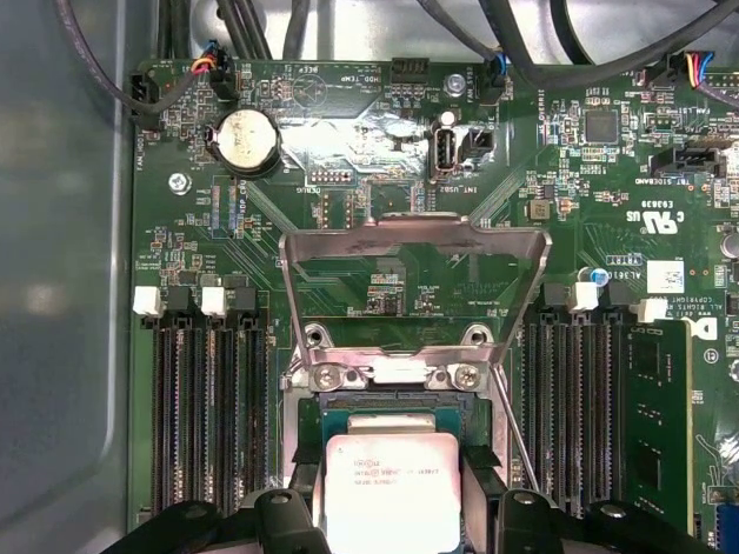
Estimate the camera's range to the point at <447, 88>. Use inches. About 6.5 inches.
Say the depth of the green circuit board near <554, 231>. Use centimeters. About 16.4 centimeters.
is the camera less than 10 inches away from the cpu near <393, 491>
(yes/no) Yes.
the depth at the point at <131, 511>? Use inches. About 6.1 inches.
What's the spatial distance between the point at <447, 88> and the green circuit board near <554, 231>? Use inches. About 2.5 inches.
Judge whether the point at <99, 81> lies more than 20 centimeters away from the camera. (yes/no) No.
